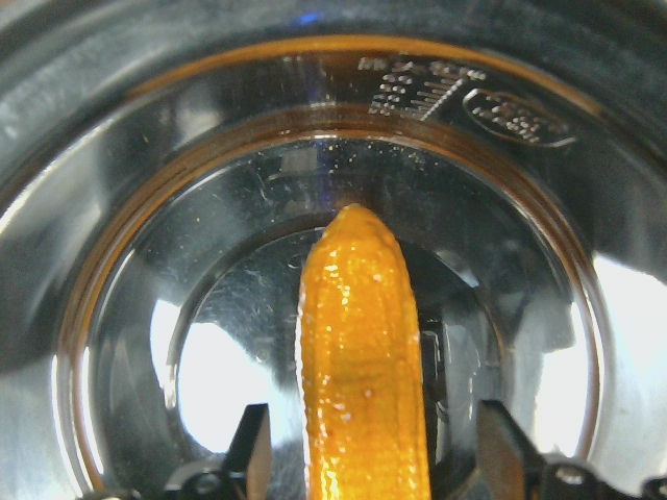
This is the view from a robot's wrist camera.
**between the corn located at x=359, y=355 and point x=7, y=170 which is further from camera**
the corn located at x=359, y=355

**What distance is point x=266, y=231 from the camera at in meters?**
0.18 m

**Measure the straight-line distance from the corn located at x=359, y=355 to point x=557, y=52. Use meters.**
0.09 m

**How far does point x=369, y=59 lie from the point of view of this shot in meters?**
0.12 m

